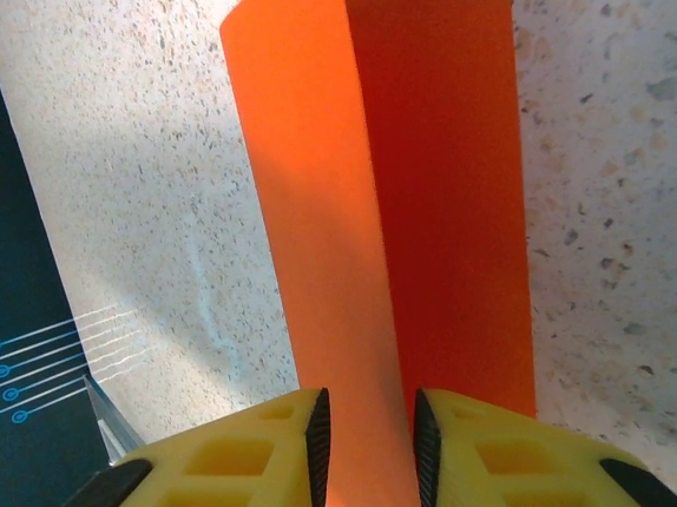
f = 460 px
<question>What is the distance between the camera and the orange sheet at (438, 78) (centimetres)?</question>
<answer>9.6</answer>
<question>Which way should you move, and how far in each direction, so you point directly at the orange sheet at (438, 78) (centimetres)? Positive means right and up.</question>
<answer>[1.4, 6.0]</answer>
